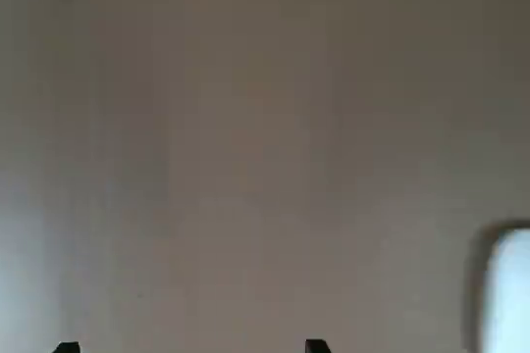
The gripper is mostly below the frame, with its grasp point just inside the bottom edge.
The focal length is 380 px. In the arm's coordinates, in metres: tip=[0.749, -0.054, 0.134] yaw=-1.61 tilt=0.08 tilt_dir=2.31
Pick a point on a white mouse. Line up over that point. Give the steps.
White mouse: pixel (505, 301)
Going straight down, the gripper lands at: (215, 256)
Error right in the picture ~ 0.196 m
Error up in the picture ~ -0.026 m
Picture right, in the arm's axes = (cos(yaw), sin(yaw)) = (cos(-1.61), sin(-1.61)) = (-0.039, -0.999)
Picture up, in the arm's axes = (-sin(yaw), cos(yaw)) = (0.999, -0.039)
Move = error right * picture right + error up * picture up = 0.196 * (-0.039, -0.999) + (-0.026) * (0.999, -0.039) = (-0.034, -0.195) m
Goal = tip + move = (0.749, -0.054) + (-0.034, -0.195) = (0.715, -0.249) m
Distance to move = sqrt((-0.034)**2 + (-0.195)**2) = 0.198 m
Lined up already (within 0.02 m)? 0.198 >= 0.02, so no
